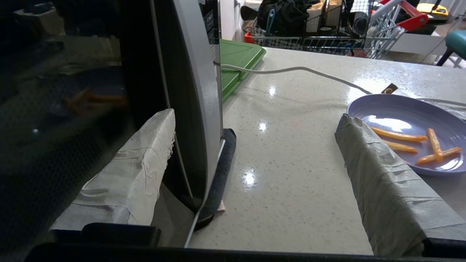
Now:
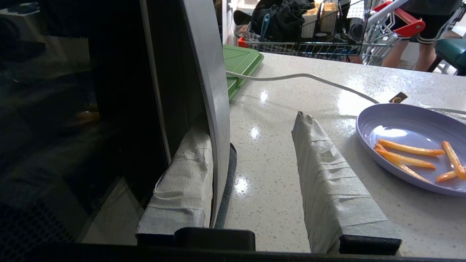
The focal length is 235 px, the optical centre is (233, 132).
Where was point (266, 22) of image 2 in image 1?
[271, 17]
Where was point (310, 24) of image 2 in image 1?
[314, 19]
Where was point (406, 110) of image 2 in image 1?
[395, 100]
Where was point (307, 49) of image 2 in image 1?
[312, 43]
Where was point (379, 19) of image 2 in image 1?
[384, 12]
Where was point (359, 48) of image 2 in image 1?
[363, 42]
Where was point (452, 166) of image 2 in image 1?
[433, 150]
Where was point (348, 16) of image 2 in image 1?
[352, 10]
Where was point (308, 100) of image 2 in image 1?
[305, 92]
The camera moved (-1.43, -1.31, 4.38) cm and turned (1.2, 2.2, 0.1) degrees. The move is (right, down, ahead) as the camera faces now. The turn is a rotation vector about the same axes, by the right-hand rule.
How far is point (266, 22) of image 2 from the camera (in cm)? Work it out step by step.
Same point in image 1: (271, 17)
Lens distortion: small
With the camera's turn undone = (271, 17) rotated by (-1.2, -2.2, -0.1) degrees = (261, 24)
Shift in x = 261 - 266 = -5 px, too small to triangulate
Estimated depth: about 101.9 cm
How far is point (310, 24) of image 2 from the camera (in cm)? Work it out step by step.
Same point in image 1: (314, 19)
Lens distortion: small
With the camera's turn undone = (314, 19) rotated by (-1.2, -2.2, -0.1) degrees = (303, 26)
Shift in x = 303 - 310 = -7 px, too small to triangulate
Estimated depth: about 100.8 cm
